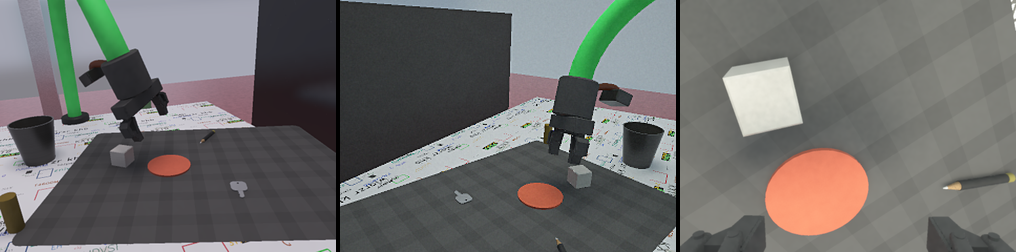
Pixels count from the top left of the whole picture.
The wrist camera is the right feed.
the block fingertip range: 9 cm
